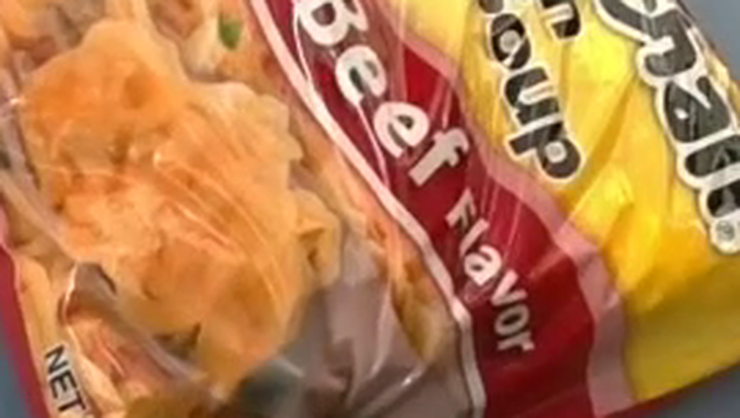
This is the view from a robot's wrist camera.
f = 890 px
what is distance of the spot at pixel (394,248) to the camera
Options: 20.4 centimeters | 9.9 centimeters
9.9 centimeters
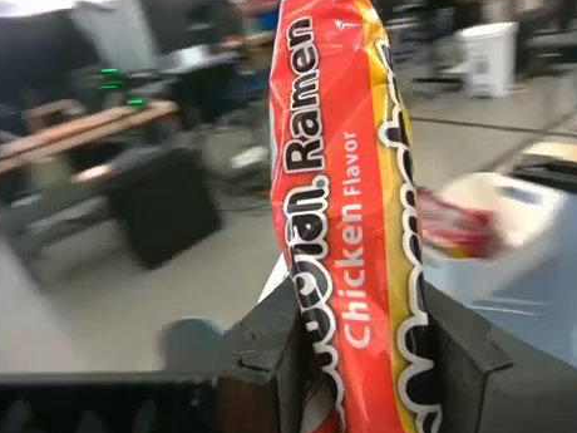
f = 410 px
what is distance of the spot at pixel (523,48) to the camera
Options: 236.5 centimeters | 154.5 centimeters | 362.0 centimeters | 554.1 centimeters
362.0 centimeters
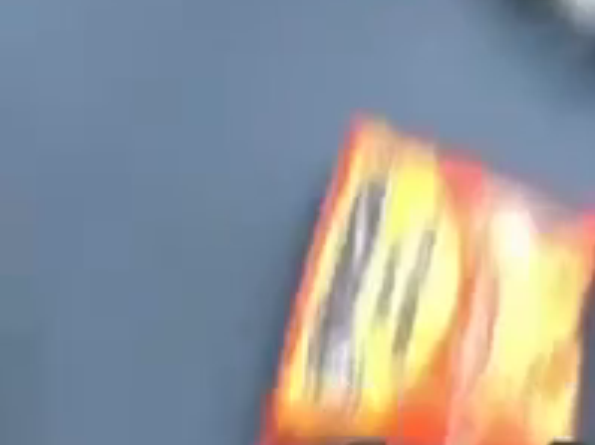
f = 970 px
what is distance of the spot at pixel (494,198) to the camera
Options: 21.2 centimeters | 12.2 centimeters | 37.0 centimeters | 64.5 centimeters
37.0 centimeters
